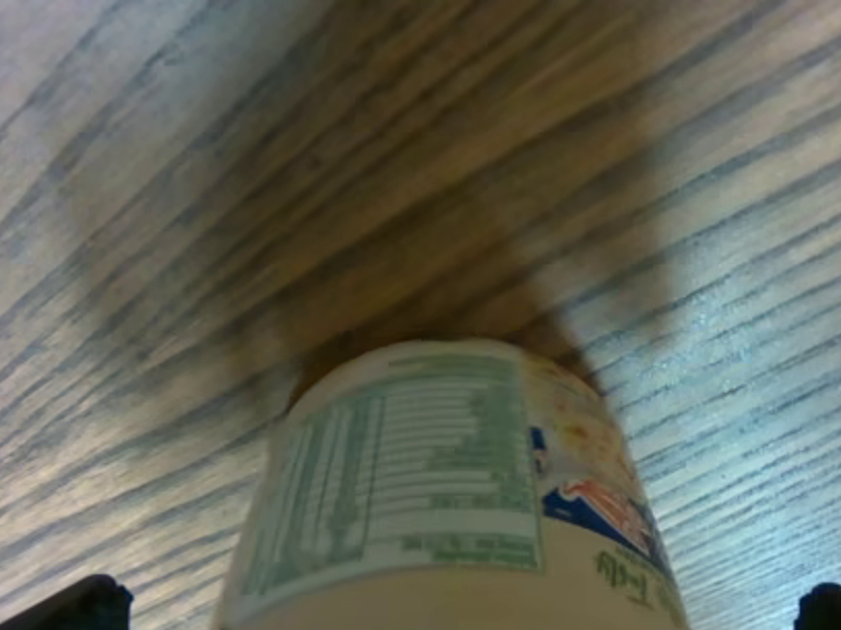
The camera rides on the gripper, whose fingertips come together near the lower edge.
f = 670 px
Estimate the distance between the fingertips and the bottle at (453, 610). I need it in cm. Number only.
2.9

